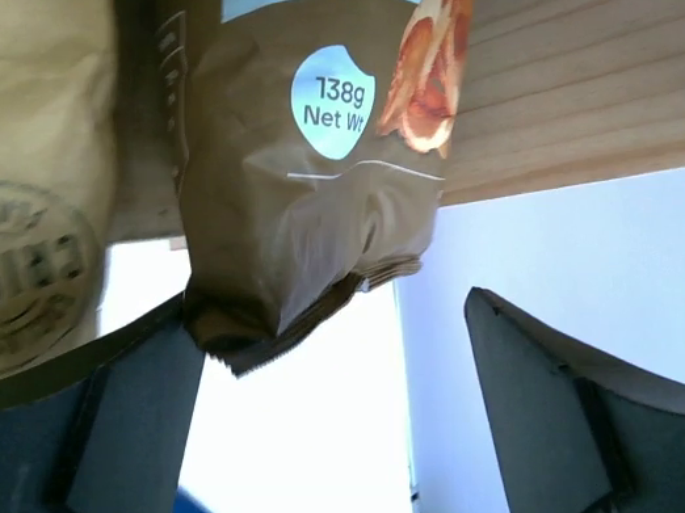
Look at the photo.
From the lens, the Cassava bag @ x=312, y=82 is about four inches away.
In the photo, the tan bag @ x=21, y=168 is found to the left of the gripper.
